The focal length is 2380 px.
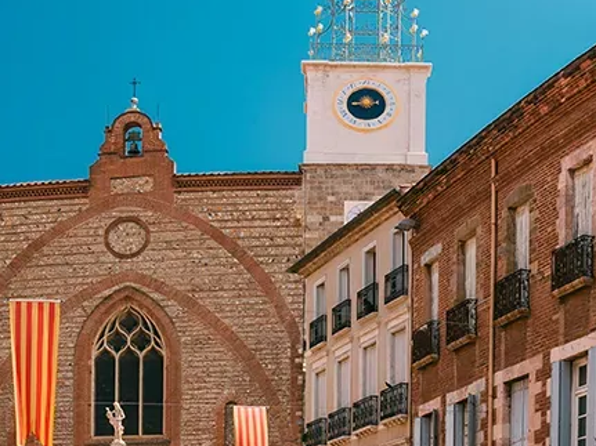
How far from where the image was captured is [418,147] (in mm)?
67076

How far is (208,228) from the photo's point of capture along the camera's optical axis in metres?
67.0

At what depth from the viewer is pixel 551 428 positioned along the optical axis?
34.1m

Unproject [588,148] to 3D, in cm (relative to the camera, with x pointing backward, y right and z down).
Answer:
(-3346, 396, -103)

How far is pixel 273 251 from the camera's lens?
6662 cm

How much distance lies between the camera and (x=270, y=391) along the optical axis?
65672 mm

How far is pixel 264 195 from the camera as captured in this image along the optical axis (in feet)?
220

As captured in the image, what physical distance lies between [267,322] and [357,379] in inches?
624

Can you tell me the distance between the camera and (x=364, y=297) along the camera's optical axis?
49.0 meters

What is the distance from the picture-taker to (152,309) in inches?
2635

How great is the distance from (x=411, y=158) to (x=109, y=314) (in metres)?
9.48

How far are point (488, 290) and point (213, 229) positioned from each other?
1153 inches

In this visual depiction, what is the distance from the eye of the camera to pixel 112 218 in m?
67.5

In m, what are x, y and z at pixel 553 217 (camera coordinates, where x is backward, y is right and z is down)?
(-34.87, 3.64, -0.08)

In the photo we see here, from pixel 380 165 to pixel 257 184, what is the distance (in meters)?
3.46

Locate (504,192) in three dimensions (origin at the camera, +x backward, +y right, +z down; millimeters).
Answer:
(-37712, 3179, -474)
